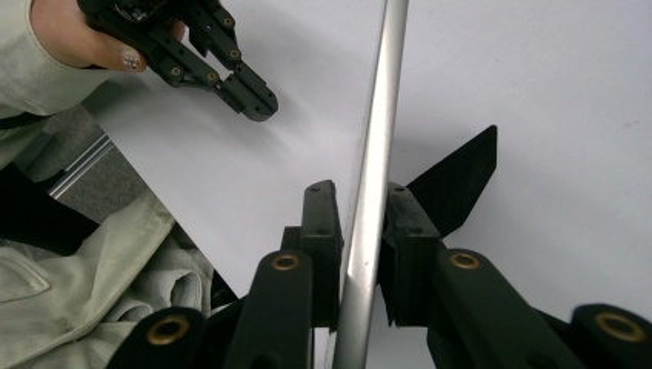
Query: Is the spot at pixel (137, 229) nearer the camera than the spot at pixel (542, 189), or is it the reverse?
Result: the spot at pixel (542, 189)
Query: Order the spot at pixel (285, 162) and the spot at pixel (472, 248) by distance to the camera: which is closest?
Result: the spot at pixel (472, 248)
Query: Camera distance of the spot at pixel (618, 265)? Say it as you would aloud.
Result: nineteen centimetres
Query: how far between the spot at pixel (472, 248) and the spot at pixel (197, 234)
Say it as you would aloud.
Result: twenty centimetres
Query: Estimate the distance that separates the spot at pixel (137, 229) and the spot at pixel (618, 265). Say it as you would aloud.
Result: thirty-nine centimetres
